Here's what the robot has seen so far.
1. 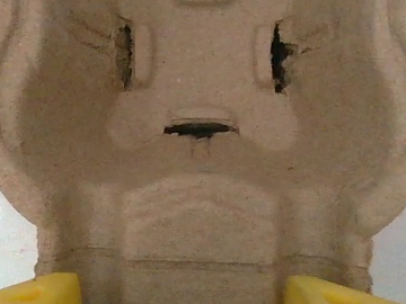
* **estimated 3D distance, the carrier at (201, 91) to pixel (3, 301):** 7 centimeters
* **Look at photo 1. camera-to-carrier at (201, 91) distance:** 12 centimeters
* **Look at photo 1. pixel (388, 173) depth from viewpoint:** 9 centimeters
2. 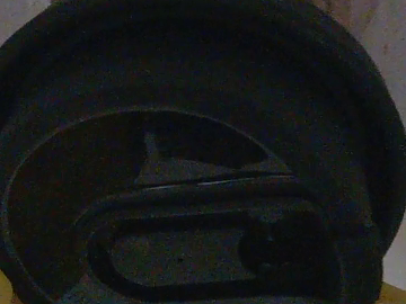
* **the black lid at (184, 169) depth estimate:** 8 centimeters
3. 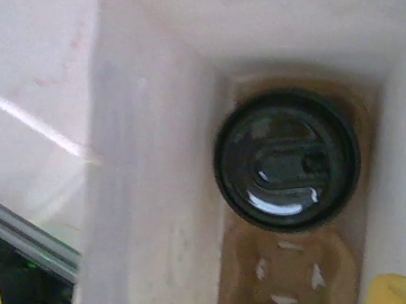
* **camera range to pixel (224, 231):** 36 centimeters
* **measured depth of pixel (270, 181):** 27 centimeters
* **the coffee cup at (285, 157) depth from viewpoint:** 26 centimeters
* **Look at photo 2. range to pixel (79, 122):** 7 centimeters
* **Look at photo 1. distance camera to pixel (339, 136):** 10 centimeters
